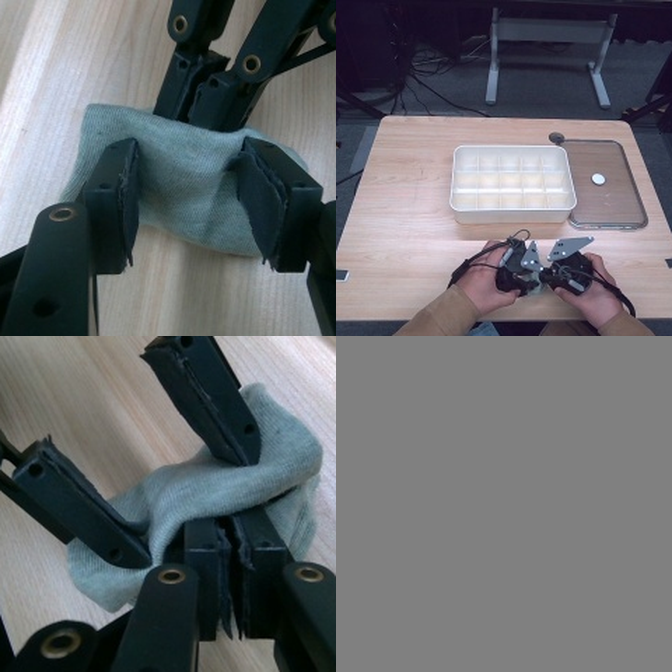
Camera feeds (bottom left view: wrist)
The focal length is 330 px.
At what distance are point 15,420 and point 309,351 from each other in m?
0.142

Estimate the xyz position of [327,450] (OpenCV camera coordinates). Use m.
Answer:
(0.063, -0.021, 0.125)

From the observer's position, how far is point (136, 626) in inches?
1.82

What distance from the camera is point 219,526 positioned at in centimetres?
7.4

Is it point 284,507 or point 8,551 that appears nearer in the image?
point 284,507

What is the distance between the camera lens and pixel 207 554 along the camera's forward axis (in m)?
0.060

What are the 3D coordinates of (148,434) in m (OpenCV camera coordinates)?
(-0.008, -0.031, 0.146)

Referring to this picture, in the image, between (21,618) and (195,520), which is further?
(21,618)

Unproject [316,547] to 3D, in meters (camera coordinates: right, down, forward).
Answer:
(0.053, 0.016, 0.113)

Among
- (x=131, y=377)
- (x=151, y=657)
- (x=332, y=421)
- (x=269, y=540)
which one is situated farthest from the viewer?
(x=131, y=377)

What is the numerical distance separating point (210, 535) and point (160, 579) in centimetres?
1.5

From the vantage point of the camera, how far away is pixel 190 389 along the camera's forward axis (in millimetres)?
78

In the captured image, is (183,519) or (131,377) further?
(131,377)

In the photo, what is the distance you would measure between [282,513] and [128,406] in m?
0.098

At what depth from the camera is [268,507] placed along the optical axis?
0.079 metres

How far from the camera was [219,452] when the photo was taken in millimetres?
92

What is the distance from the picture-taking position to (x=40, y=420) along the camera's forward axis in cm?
16.2

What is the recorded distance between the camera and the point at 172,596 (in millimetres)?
51

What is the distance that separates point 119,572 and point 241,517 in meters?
0.034

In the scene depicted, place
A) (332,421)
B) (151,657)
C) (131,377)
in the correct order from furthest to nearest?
1. (131,377)
2. (332,421)
3. (151,657)

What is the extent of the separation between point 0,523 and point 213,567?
11.8 centimetres

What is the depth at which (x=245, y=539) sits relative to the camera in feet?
0.212

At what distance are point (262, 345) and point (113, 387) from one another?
0.073 metres
